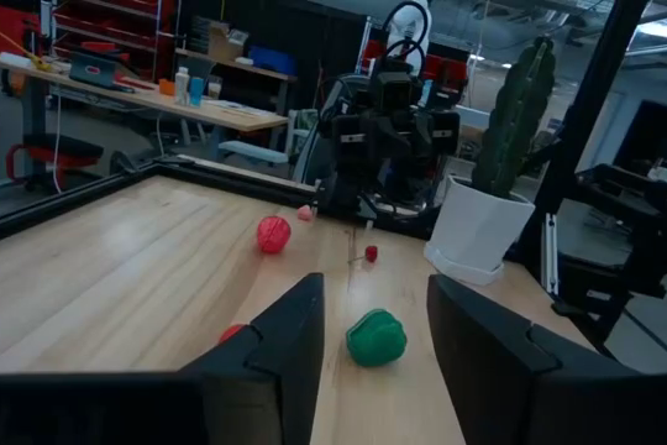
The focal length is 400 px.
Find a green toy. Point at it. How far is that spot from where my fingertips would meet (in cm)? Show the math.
Where the fingertips would meet: pixel (377, 296), depth ≈ 11.0 cm
Green toy: pixel (377, 340), depth ≈ 37.7 cm
Ahead = object depth − fingertip depth = 37.7 − 11.0 = 26.7 cm
Right of the fingertips ≈ 2.5 cm
Down from the fingertips ≈ 8.9 cm
Straight-line distance = √(ahead² + right² + down²) = √(26.7² + 2.5² + 8.9²) = 28.3 cm
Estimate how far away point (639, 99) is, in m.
5.04
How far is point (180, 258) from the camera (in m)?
0.49
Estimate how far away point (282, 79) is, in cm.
470.8
